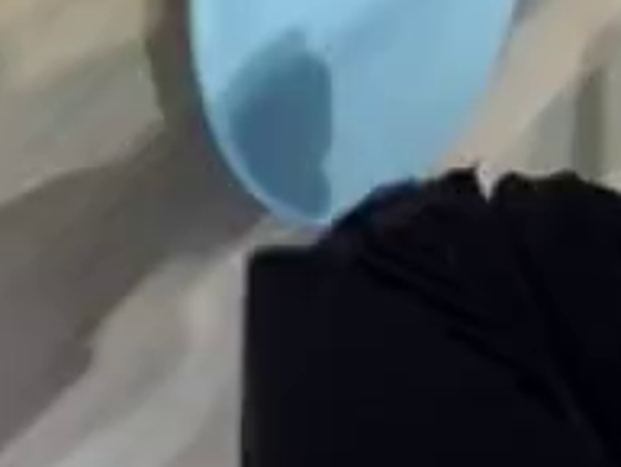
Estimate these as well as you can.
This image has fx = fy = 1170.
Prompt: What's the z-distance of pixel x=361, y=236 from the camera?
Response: 173 millimetres

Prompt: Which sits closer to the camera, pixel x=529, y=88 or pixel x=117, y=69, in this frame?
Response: pixel x=117, y=69

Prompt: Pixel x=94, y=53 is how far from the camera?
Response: 189 millimetres

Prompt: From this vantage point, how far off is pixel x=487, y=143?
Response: 311 millimetres

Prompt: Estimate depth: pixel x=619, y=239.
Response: 174 millimetres

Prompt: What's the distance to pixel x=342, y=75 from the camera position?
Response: 238 millimetres

